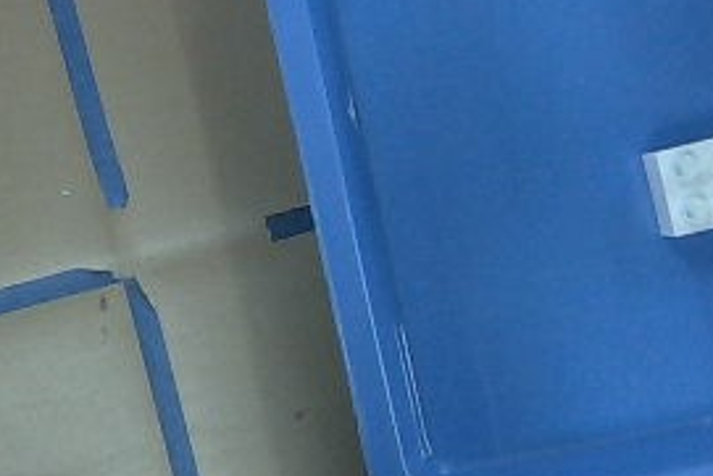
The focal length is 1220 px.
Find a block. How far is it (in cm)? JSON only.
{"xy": [695, 180], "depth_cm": 45.9}
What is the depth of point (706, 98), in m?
0.480
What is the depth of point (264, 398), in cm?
49.1
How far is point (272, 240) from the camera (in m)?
0.494
